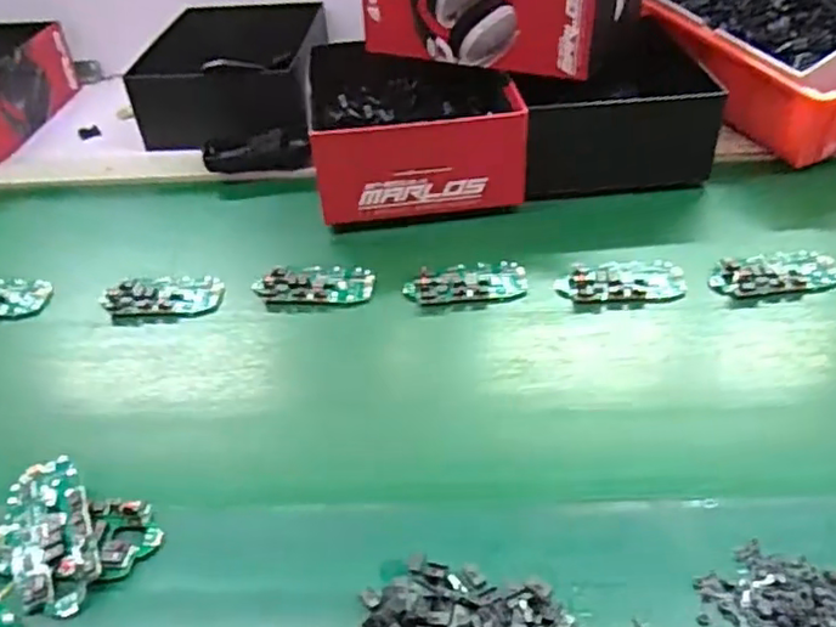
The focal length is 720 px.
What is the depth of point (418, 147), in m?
0.67
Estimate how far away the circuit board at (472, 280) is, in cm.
59.1
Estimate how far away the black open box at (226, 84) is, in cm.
84.2
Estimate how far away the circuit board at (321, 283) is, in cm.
60.3
